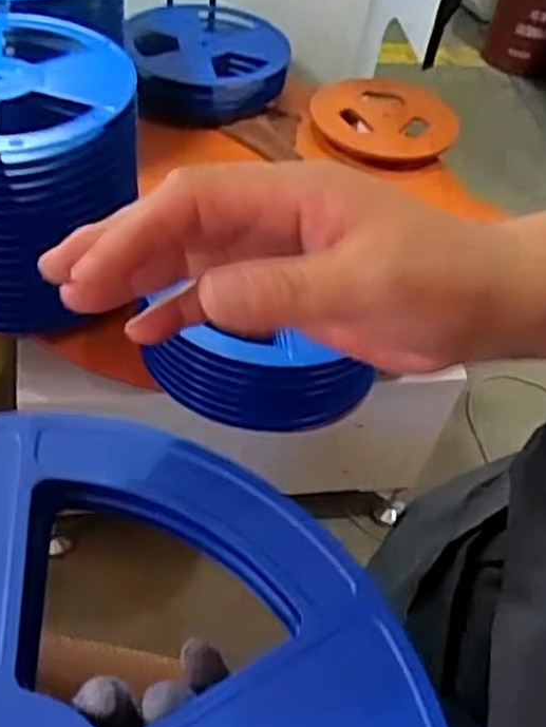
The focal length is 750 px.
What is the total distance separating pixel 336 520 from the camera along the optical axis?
146.6 centimetres

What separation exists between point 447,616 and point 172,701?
0.612 ft

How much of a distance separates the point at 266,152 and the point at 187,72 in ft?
0.65

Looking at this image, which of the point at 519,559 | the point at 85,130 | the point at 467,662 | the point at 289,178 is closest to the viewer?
the point at 289,178

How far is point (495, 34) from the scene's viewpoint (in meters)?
2.70

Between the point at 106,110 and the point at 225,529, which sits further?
the point at 106,110

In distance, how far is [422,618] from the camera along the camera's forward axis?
403mm

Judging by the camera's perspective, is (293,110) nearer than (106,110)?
No

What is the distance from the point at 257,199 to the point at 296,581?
14.4 centimetres

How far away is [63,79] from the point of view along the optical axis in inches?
35.42

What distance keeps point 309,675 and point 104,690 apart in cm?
7.7

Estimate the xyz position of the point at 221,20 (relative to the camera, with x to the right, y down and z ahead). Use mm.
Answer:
(-106, -660, 1544)

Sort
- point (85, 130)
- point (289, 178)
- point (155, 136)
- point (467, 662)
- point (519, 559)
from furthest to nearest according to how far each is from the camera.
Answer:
point (155, 136) → point (85, 130) → point (467, 662) → point (519, 559) → point (289, 178)

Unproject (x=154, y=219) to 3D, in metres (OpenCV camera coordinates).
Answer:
(-0.037, -0.043, 0.234)

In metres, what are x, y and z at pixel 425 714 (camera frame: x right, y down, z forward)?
(0.056, 0.129, 0.266)

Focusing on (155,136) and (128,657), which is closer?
(128,657)

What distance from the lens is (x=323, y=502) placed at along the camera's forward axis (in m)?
1.45

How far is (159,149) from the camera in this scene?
4.690 feet

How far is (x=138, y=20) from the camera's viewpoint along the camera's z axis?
149.1 centimetres

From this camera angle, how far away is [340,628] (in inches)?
10.86

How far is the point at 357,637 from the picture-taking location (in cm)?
27.5

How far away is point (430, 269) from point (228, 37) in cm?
139.9

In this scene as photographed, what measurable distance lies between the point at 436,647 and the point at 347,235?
0.25m
